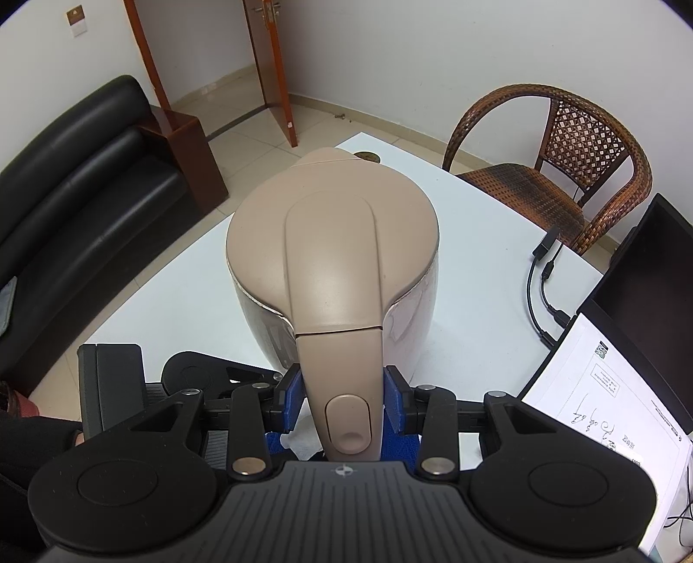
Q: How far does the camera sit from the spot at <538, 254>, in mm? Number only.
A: 448
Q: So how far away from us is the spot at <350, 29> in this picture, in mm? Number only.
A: 1591
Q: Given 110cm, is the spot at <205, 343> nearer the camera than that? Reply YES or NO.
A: YES
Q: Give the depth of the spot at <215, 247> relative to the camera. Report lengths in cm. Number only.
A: 52.1
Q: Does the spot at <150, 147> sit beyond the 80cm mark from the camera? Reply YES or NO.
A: YES
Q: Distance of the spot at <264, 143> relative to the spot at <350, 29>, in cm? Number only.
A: 107.3
